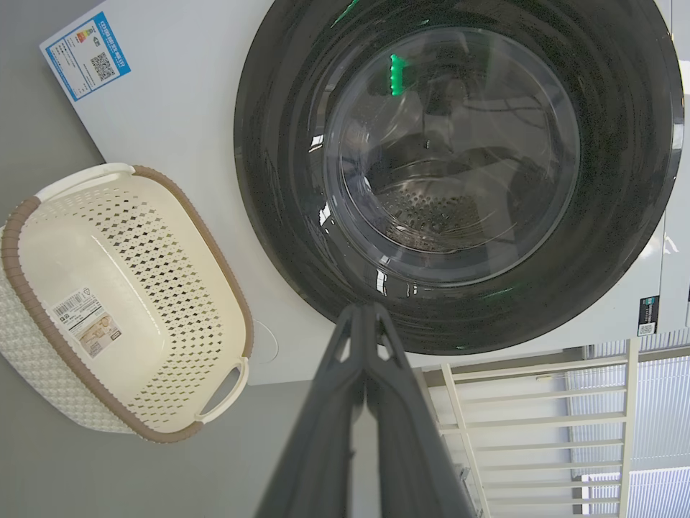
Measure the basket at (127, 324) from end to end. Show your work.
True size ≈ 27.9 cm
Edges: (36, 195), (200, 426)
Size in pixels = √((200 − 36)² + (426 − 195)²) = 283 px
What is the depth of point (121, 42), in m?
0.394
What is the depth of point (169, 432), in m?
0.377
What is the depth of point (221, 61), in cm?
38.7
